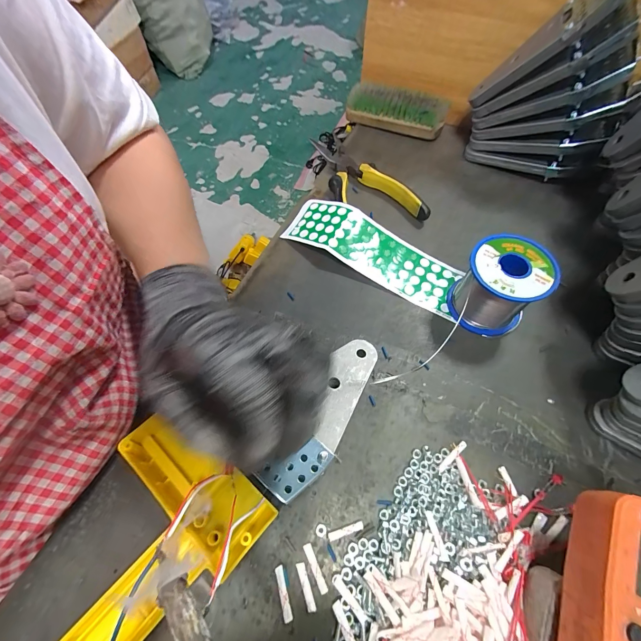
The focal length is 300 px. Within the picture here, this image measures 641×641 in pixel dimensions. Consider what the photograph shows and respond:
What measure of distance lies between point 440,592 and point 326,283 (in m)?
0.253

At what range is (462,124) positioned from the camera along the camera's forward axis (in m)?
0.427

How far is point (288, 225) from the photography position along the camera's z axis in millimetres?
345

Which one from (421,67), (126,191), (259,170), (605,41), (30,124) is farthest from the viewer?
(259,170)

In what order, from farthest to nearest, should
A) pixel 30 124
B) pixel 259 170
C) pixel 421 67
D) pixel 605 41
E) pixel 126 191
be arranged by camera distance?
1. pixel 259 170
2. pixel 421 67
3. pixel 605 41
4. pixel 126 191
5. pixel 30 124

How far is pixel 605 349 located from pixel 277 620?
333mm

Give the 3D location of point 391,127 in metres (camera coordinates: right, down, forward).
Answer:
(0.100, -0.270, 0.424)

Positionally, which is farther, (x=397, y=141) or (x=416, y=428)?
(x=397, y=141)

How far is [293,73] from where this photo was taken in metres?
2.179

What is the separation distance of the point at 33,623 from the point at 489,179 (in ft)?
1.900

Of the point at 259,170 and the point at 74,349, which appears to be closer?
the point at 74,349

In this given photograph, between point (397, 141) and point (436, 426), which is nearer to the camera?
point (436, 426)

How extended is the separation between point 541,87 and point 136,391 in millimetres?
482

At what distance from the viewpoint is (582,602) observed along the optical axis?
0.497 feet

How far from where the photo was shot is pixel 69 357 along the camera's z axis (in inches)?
7.01

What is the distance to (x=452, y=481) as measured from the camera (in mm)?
225

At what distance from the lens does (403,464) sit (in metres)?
0.236

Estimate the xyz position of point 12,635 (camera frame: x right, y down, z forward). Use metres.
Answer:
(-0.197, 0.201, 0.194)

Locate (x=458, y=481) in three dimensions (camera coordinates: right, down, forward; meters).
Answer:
(0.103, 0.120, 0.225)

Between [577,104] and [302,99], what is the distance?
7.037 ft

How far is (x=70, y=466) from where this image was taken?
8.08 inches

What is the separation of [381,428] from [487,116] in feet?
1.229

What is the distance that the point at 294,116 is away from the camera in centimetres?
185.5
